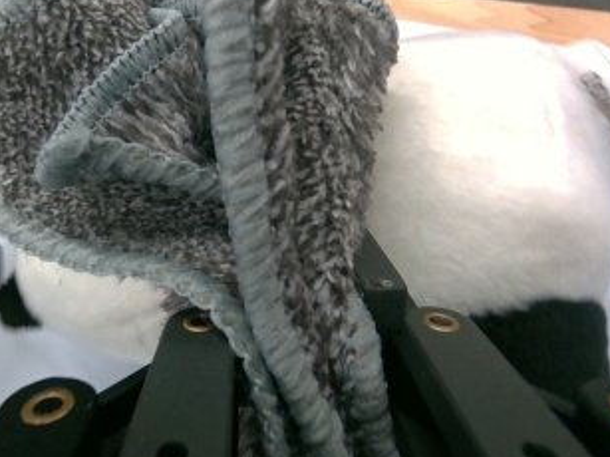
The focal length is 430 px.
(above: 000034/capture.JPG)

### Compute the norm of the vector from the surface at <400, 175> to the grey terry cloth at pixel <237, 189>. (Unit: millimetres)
58mm.

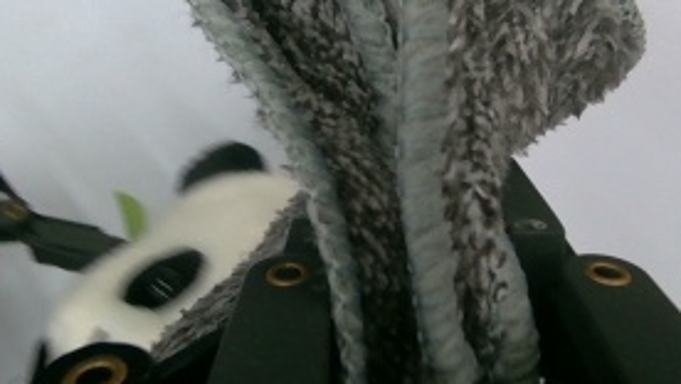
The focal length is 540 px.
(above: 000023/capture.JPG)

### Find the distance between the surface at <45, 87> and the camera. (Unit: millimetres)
327mm.

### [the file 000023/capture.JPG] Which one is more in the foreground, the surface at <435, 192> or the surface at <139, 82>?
The surface at <435, 192>.

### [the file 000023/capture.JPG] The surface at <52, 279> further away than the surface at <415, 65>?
Yes.

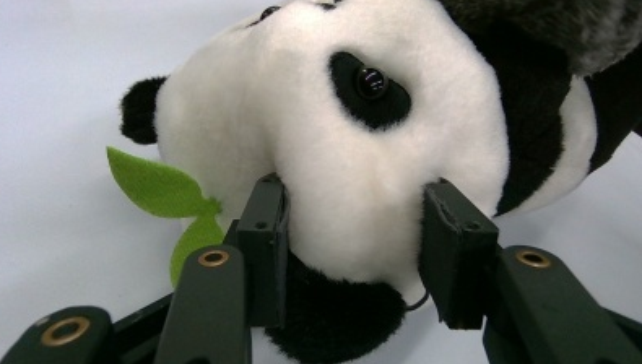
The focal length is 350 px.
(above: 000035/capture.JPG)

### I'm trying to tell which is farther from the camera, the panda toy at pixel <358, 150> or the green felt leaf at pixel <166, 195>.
The green felt leaf.

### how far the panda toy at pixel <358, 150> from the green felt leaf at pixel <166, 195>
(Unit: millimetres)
67mm.

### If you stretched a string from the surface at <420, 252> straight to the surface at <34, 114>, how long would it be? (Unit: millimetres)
188mm.

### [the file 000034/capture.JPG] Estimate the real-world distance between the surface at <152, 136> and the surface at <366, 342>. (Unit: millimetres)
52mm.

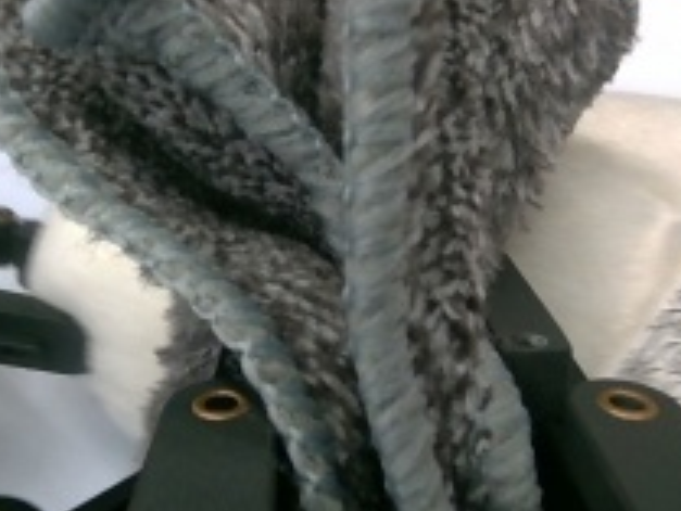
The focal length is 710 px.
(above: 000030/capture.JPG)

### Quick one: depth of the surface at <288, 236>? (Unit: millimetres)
81mm.

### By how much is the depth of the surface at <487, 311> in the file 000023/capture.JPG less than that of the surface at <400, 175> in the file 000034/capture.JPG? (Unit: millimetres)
41mm.

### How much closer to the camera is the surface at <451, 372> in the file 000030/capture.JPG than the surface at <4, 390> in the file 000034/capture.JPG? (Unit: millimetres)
177mm.

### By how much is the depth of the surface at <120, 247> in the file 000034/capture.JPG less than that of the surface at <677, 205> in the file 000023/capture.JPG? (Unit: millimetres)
148mm.

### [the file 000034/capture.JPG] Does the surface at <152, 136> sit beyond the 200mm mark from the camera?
No.

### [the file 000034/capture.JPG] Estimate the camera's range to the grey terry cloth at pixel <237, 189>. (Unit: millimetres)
67mm.

